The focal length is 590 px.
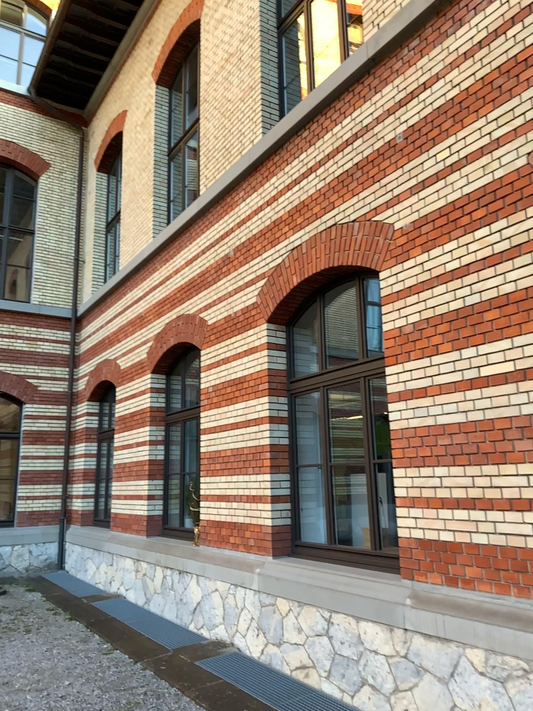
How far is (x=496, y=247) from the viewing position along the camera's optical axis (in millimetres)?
3846

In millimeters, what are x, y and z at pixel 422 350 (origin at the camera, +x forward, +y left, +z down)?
(4312, -1144, 15)

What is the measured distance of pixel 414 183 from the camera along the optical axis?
14.9 ft

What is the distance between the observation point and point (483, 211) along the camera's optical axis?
156 inches

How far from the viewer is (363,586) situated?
4.48m

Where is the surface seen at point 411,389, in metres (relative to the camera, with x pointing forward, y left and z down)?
(4.35, -1.07, 0.30)

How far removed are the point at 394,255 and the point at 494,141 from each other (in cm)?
108

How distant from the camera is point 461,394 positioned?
3.96 metres

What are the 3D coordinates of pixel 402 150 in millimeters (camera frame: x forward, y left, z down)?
(4664, -1084, -1564)

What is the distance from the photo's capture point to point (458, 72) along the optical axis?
14.1 ft

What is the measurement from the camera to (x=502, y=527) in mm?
3607

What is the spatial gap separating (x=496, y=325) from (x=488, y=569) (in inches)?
60.4

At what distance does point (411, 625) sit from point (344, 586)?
719 millimetres

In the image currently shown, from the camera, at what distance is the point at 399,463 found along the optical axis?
4.36 m

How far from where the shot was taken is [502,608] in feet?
11.5
